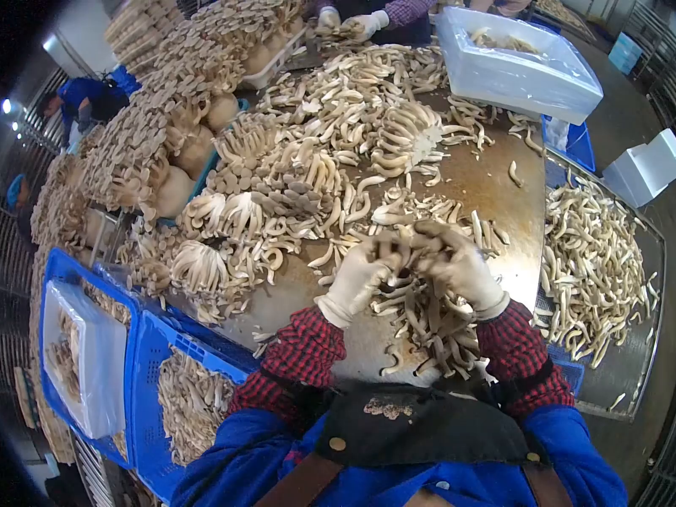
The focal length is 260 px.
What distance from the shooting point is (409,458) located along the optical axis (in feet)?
0.532

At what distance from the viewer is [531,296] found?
1.464 ft

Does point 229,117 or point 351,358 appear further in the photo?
point 229,117

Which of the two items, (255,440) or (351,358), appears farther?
(351,358)

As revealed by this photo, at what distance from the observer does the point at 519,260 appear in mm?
476

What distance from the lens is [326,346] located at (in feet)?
1.080

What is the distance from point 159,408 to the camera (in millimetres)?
536

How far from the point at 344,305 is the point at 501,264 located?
36.9cm

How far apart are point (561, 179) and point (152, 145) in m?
1.191

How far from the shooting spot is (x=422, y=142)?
52.0 cm

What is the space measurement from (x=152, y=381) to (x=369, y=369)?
0.615 meters

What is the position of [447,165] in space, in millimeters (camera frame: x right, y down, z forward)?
(264, -220, 575)

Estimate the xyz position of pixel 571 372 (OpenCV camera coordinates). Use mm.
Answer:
(1044, 535, 726)

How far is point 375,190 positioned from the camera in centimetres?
59.1

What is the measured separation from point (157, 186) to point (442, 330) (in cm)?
70.5

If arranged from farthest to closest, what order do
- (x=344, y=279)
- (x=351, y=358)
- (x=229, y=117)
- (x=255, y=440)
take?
(x=229, y=117), (x=351, y=358), (x=344, y=279), (x=255, y=440)

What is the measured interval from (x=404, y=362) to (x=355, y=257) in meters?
0.259

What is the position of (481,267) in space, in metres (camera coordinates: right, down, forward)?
(0.187, 0.017, 0.304)

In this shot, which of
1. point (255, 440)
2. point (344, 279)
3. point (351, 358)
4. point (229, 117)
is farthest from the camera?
point (229, 117)

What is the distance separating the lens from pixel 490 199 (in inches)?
20.86

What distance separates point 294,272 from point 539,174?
68.2cm

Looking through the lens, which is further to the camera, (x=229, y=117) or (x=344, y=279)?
(x=229, y=117)

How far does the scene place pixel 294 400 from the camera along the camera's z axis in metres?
0.315
